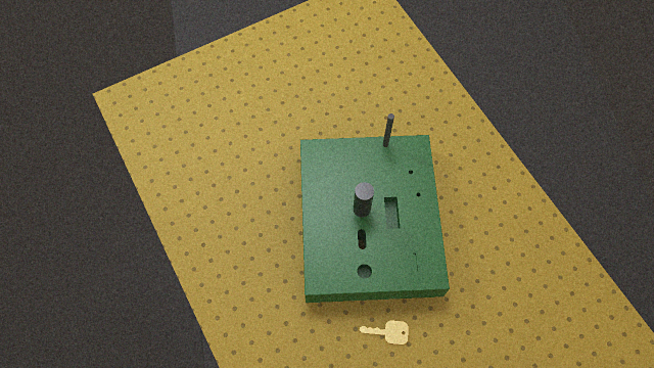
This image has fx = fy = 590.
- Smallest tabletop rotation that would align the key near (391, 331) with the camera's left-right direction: 5°
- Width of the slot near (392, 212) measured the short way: 15 millimeters
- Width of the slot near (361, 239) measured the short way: 9 millimeters
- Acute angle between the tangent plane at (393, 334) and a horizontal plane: 0°
